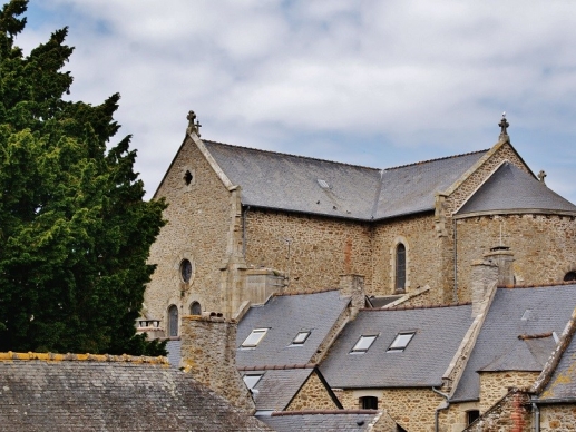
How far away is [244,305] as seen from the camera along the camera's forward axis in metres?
45.0

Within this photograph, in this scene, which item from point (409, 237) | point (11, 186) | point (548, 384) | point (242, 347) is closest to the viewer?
point (548, 384)

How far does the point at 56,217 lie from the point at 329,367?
1180cm

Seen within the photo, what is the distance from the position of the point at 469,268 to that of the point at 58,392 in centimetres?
2682

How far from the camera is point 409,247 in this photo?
49.3 metres

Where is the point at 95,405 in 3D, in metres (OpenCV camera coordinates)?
(-3.06, 3.02, 21.96)

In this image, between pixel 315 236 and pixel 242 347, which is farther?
pixel 315 236

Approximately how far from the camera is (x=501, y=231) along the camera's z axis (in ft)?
152

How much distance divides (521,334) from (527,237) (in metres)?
12.2

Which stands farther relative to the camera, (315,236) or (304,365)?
(315,236)

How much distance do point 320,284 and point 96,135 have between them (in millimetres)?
18234

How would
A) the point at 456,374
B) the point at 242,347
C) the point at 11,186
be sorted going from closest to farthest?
the point at 11,186, the point at 456,374, the point at 242,347

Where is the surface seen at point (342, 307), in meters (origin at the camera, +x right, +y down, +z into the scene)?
(1.63, 2.75, 41.03)

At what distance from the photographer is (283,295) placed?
44591 mm

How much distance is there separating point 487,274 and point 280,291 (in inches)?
400

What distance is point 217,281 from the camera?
4889 centimetres

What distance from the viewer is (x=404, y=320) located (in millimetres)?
39380

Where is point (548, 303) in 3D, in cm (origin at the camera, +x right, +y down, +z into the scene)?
(685, 230, 3592)

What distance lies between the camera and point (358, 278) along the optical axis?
135ft

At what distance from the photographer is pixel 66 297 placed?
29641 millimetres

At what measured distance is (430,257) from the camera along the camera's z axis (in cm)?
4799

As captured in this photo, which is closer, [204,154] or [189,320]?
[189,320]

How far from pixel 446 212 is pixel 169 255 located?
10.8 meters
